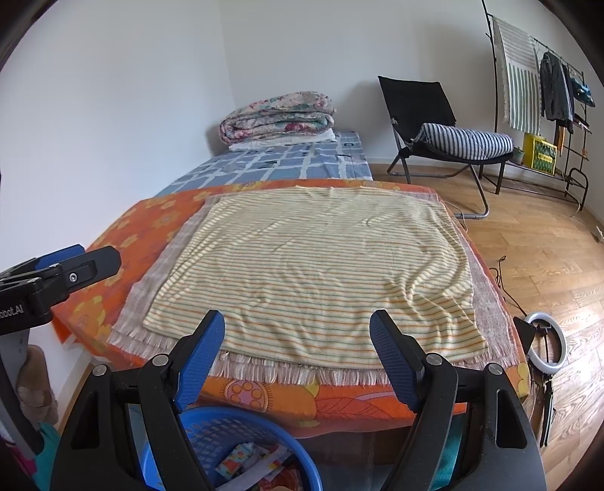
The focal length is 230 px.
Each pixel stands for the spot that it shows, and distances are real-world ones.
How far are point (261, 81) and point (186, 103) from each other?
2.520 feet

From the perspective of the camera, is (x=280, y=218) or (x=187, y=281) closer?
(x=187, y=281)

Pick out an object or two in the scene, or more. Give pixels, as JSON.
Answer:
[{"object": "ring light", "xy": [547, 348]}]

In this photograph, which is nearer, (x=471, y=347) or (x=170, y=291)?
(x=471, y=347)

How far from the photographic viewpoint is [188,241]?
48.3 centimetres

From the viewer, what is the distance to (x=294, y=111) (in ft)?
3.975

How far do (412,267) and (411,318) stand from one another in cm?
10.6

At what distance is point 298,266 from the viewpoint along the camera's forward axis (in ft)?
1.230

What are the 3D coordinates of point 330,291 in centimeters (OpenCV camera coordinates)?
(4.6, 5.8, 32.6)

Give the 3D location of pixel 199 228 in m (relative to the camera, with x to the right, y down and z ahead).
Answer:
(-0.232, -0.053, 0.511)

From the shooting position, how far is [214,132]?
1.439 metres

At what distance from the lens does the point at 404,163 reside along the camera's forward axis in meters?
1.165

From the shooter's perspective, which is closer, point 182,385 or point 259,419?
point 182,385

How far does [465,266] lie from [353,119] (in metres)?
1.675

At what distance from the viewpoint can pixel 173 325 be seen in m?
0.300

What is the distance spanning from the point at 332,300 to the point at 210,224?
354 millimetres

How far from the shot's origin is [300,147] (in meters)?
1.245

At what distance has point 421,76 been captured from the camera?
4.079 ft
